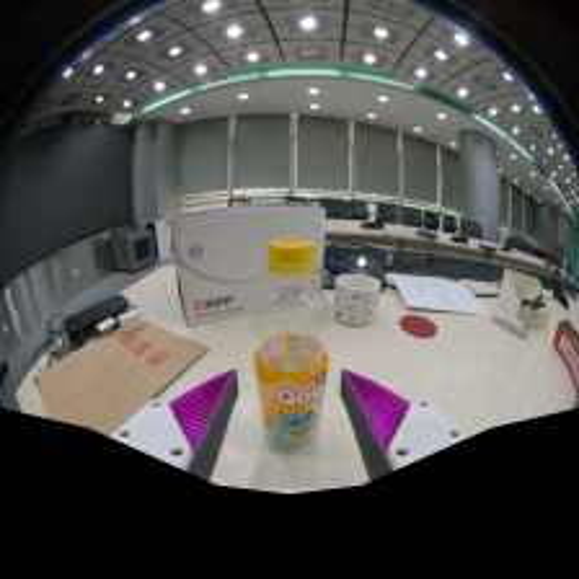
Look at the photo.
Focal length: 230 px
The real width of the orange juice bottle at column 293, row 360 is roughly 4 cm.
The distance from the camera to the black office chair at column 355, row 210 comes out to 474 cm.
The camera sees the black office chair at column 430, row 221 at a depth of 498 cm.
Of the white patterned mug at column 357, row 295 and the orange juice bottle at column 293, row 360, the orange juice bottle is taller.
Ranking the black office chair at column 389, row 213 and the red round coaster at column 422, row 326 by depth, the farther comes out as the black office chair.
